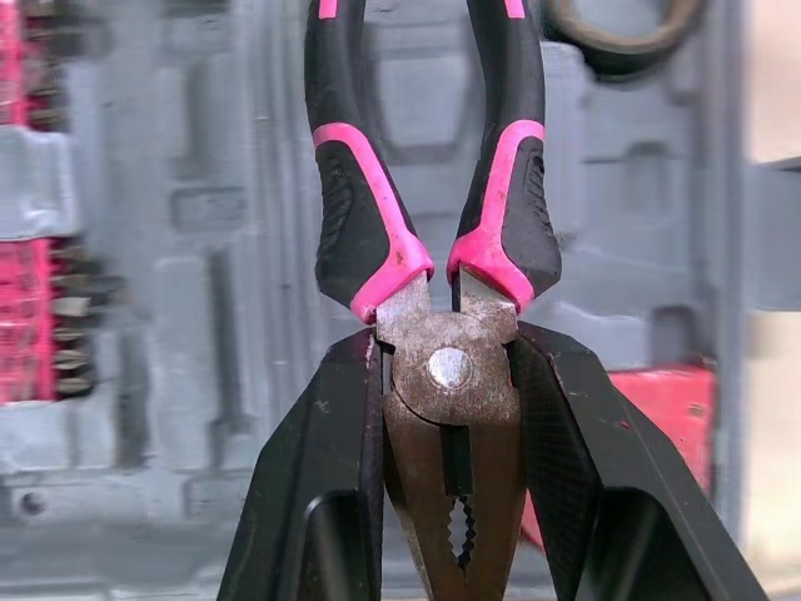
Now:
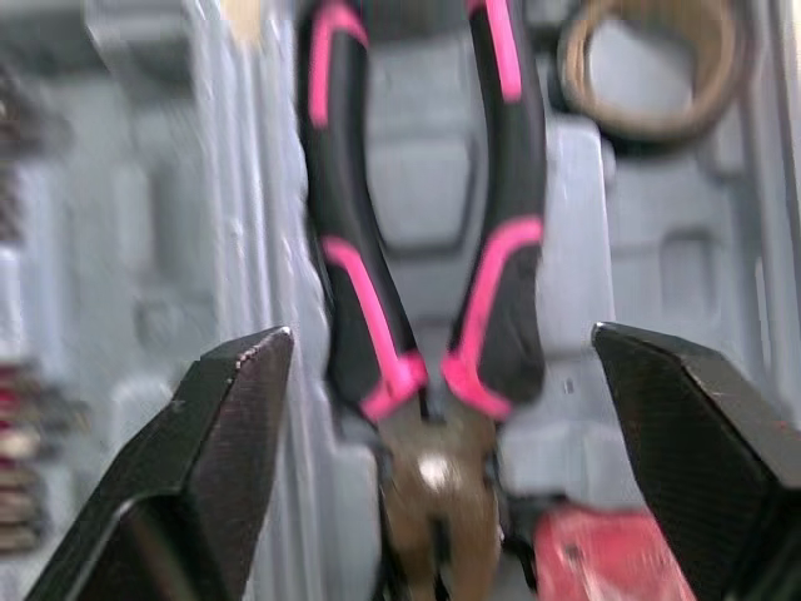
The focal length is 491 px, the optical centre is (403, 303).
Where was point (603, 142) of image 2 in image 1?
[585, 59]
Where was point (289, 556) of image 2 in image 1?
hidden
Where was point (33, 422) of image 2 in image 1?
[82, 290]
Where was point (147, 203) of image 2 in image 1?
[180, 99]
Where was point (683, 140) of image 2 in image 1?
[651, 62]
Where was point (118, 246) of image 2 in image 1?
[154, 137]
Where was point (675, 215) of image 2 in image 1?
[639, 129]
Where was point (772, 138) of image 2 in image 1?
[726, 63]
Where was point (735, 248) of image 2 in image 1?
[687, 159]
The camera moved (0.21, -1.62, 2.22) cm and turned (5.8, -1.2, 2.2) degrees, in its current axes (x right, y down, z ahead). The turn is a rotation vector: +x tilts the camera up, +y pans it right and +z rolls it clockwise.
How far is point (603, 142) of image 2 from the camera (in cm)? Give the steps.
Match in image 1: (585, 59)
Lens distortion: small
Without the rotation = (585, 59) rotated by (-5.8, 1.2, -2.2) degrees = (580, 110)
Disparity in y = 110 - 142 = -32 px
Pixels from centre = 110 - 303 = -193 px
Depth = (focal length * move down - pixels from centre * move ahead) / disparity = (491 * (-1.62) - (-193) * 2.22) / (-32) = (-795.42 - (-428.46)) / (-32) = -366.96 / (-32) = 11.5 cm
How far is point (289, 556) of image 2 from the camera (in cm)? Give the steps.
Match in image 1: hidden, so can't triangulate
Depth by eye: about 11.3 cm
